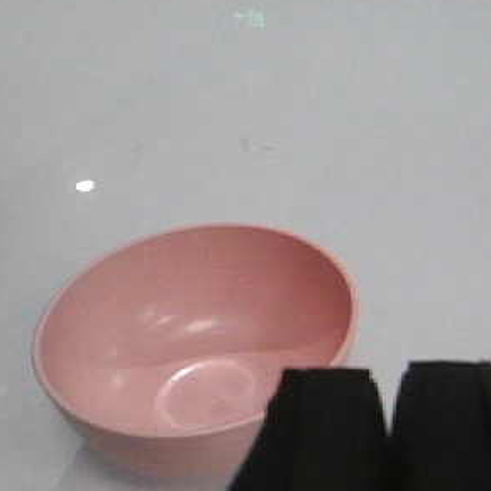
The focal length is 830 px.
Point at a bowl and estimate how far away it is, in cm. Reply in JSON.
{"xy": [161, 351], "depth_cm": 39.8}
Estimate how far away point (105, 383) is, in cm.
37.4
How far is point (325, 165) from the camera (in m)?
0.575
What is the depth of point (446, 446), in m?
0.094
